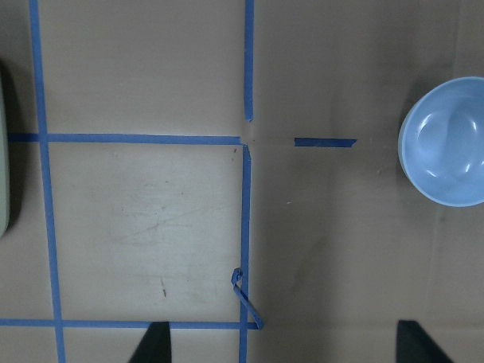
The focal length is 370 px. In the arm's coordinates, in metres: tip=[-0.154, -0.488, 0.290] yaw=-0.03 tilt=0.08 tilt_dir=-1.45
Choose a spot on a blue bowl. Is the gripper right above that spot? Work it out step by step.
Blue bowl: at (454, 141)
Going straight down, the gripper lands at: (264, 195)
Offset right in the image ≈ 0.225 m
Offset up in the image ≈ 0.065 m
Image right, in the arm's axes = (cos(yaw), sin(yaw)) = (cos(-0.03), sin(-0.03)) = (1.000, -0.030)
Image up, in the arm's axes = (-sin(yaw), cos(yaw)) = (0.030, 1.000)
Move = offset right * image right + offset up * image up = 0.225 * (1.000, -0.030) + 0.065 * (0.030, 1.000) = (0.227, 0.058) m
Target = tip + move = (-0.154, -0.488) + (0.227, 0.058) = (0.073, -0.430) m
Length of the move = sqrt(0.227^2 + 0.058^2) = 0.234 m
Lined up (within 0.02 m)? 0.234 >= 0.02, so no
